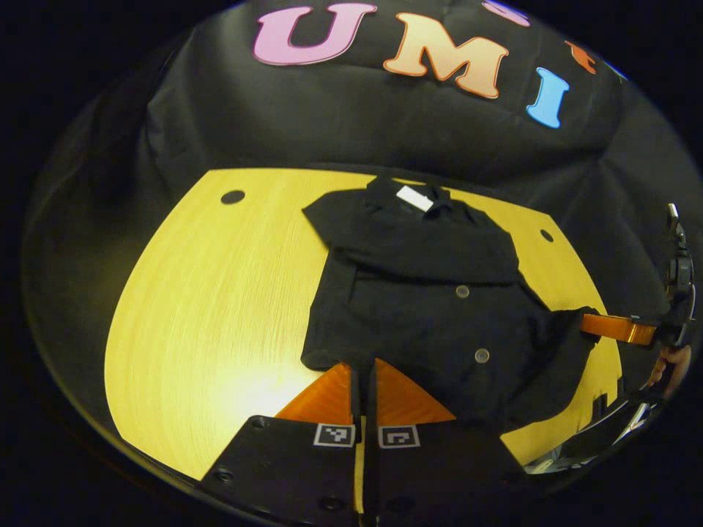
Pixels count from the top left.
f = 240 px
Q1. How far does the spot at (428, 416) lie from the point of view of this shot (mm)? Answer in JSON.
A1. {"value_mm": 73}

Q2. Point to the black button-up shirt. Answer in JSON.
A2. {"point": [413, 315]}

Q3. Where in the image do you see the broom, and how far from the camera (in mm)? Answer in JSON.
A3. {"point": null, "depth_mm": null}

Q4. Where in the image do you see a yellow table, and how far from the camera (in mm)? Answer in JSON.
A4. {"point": [208, 293], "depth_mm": 275}

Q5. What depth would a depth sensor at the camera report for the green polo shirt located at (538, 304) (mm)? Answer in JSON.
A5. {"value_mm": null}

